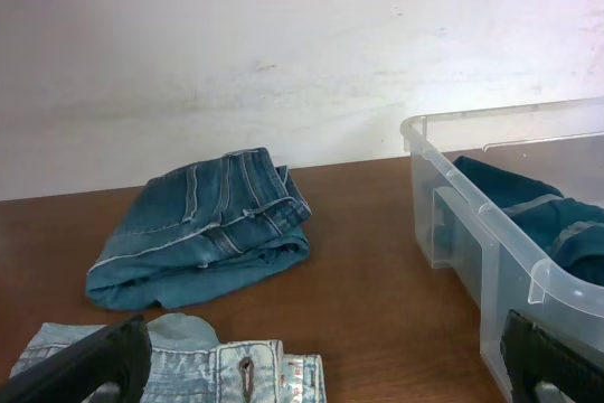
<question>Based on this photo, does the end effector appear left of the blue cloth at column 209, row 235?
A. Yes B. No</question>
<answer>B</answer>
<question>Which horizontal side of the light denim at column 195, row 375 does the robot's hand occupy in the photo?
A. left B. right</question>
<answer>B</answer>
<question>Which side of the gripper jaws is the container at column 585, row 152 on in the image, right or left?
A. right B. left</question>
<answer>A</answer>
